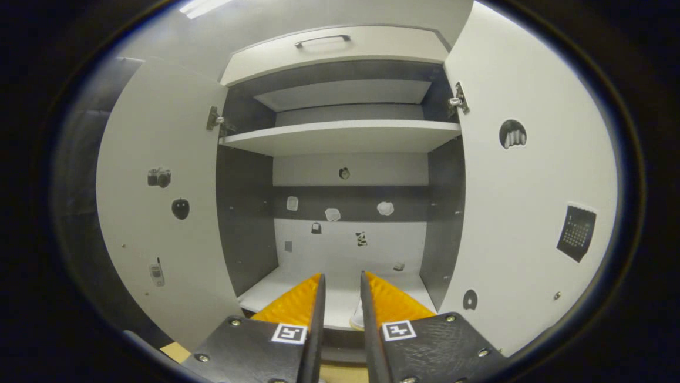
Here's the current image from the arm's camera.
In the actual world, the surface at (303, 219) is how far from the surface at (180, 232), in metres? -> 0.417
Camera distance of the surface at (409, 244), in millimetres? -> 568
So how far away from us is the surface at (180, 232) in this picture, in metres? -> 0.245
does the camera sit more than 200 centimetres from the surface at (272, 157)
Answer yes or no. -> no
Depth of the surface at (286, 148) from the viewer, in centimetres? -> 49.1
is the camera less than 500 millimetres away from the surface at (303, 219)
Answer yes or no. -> no
